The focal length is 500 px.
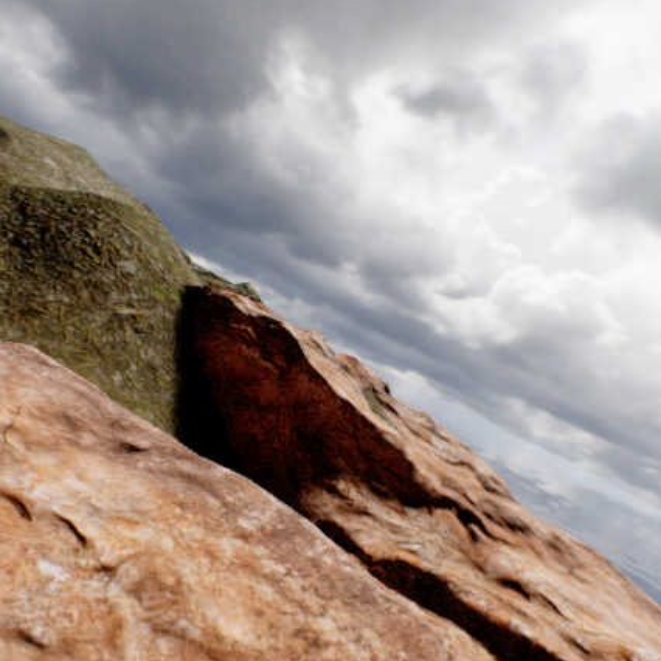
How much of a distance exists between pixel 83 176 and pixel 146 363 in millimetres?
48355

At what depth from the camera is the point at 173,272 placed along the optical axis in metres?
40.2

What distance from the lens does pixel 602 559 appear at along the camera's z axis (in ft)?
139

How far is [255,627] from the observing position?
14182mm

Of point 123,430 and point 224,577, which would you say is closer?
point 224,577

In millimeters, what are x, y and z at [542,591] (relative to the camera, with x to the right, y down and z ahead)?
(12928, 16286, 32125)

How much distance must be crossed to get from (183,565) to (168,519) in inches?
89.1

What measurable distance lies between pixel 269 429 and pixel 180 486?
14.3 m

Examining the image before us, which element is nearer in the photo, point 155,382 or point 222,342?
point 155,382

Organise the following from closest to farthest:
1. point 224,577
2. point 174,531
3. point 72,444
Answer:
point 224,577
point 174,531
point 72,444

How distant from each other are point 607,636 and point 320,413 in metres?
20.6

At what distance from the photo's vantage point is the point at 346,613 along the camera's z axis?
16178 mm

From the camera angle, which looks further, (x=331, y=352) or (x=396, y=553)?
(x=331, y=352)

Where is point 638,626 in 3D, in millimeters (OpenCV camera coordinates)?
(19829, 19364, 34475)

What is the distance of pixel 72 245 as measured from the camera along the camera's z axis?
33.7 m

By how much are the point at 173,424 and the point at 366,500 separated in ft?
43.9

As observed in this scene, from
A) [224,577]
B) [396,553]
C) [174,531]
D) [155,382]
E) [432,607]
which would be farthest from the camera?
[155,382]

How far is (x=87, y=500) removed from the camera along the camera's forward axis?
16177 millimetres

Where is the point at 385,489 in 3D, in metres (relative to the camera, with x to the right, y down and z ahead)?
(3.63, 11.01, 34.55)

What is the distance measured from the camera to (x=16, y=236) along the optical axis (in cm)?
3161

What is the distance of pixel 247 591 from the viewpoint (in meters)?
15.3

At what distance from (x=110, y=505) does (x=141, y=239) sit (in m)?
27.7

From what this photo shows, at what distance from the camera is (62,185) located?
58.5 metres
